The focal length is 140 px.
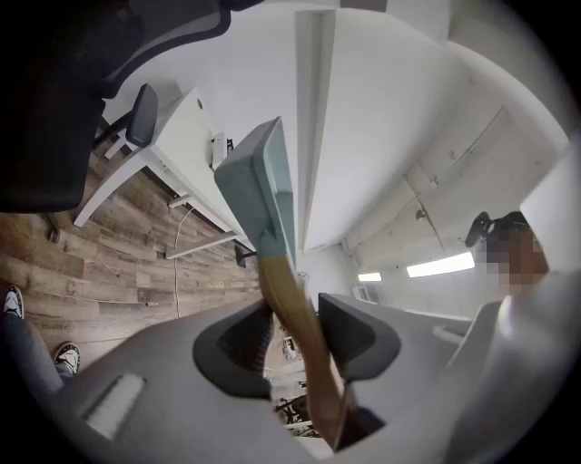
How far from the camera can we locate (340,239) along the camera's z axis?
500.5cm

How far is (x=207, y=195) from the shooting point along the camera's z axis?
0.467m

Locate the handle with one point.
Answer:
(293,307)

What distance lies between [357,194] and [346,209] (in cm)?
49.1

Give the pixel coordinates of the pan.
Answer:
(260, 182)

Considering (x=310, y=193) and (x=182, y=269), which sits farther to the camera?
(x=310, y=193)

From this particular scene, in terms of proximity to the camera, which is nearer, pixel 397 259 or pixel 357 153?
pixel 357 153

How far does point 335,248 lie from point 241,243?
3.859m

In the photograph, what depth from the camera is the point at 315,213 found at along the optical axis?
221.8 centimetres

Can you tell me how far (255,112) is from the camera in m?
0.749

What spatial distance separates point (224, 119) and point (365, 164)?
1.486 meters

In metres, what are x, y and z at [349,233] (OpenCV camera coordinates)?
(1.937, 0.076, 4.485)

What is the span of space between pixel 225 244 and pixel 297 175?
5.176 feet

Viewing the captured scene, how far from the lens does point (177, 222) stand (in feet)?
3.710

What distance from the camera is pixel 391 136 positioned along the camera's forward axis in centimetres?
105.5

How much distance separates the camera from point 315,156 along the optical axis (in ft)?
4.047

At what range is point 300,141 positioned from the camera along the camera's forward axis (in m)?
1.103

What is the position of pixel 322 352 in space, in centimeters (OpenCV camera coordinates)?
(2.3, 9.4, 8.4)

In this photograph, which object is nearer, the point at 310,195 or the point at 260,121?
the point at 260,121
